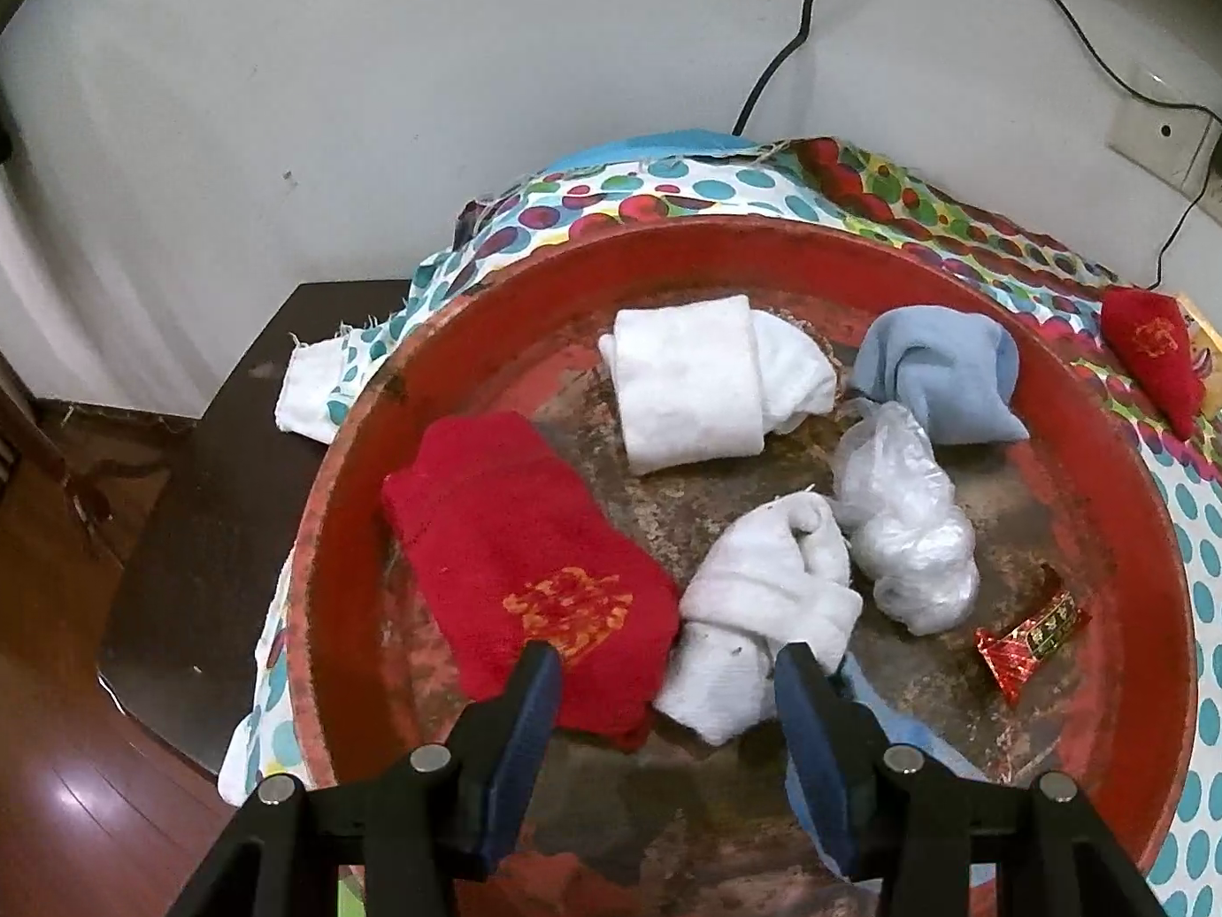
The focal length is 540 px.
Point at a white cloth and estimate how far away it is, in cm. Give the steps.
Position in the image: (771, 585)
Endpoints: (694, 576), (838, 665)
Span in the image = √((838 - 694)² + (665 - 576)²) = 169 px
Actual span ≈ 4.5 cm
Distance = focal length × actual span / span in the image = 540 × 4.5 / 169 = 14.4 cm
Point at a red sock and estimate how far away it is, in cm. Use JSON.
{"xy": [515, 558], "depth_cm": 13.2}
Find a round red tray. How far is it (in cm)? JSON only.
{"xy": [663, 901], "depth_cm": 12.6}
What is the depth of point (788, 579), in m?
0.138
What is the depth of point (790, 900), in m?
0.126
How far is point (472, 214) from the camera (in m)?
0.326
